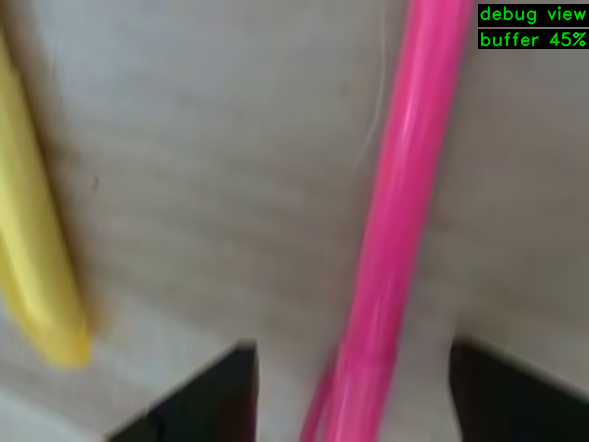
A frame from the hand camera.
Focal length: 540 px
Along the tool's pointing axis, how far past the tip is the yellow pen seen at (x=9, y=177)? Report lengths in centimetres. ~1.1 centimeters
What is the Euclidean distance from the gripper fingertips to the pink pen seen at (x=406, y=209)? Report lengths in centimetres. ~3.3 centimeters
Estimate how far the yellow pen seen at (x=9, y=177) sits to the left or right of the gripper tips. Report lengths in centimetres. Left 7.0 centimeters
